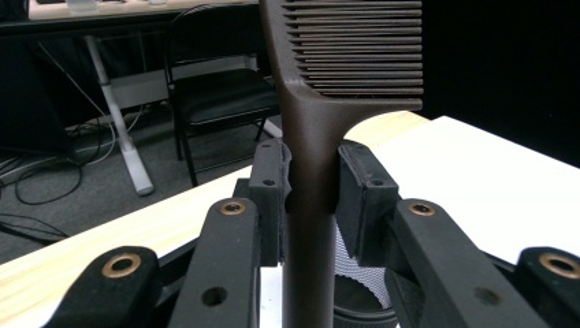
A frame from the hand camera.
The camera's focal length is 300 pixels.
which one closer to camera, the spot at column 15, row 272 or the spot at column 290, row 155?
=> The spot at column 290, row 155.
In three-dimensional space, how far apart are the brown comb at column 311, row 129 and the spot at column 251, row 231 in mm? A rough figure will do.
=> About 44 millimetres.
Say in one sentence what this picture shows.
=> A black two-fingered gripper is holding a dark brown comb by its handle above a table.
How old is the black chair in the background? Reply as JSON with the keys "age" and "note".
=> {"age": null, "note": "The chair's age can't be told from the photo."}
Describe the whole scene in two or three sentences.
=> A black gripper holds a dark brown comb upright in front of the camera, with a mesh object partly visible behind it. Below is a light wooden table with a white sheet or board on it. In the background are a black folding chair, a desk with a metal leg, and loose cables on a grey carpet.
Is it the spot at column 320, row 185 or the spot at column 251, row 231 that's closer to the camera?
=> The spot at column 251, row 231.
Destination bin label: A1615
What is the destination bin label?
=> The destination bin label is A1615.
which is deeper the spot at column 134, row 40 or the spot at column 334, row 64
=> The spot at column 134, row 40.
